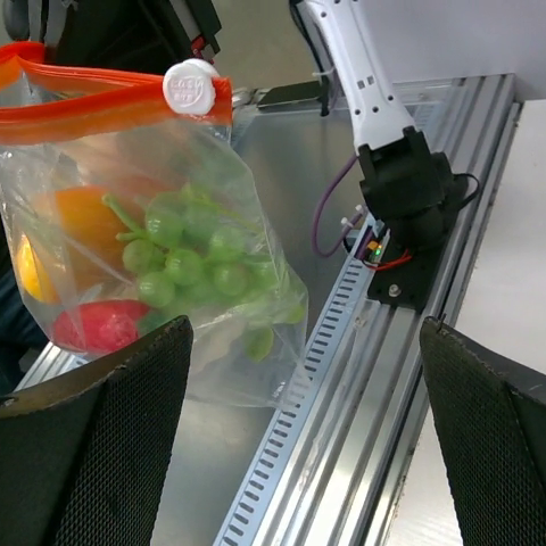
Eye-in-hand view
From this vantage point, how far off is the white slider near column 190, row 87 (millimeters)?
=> approximately 135 mm
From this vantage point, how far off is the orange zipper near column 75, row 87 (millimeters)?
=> approximately 178 mm
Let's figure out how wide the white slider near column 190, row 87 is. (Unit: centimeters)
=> approximately 1.7 cm
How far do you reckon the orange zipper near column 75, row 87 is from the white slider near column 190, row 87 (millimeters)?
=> approximately 75 mm
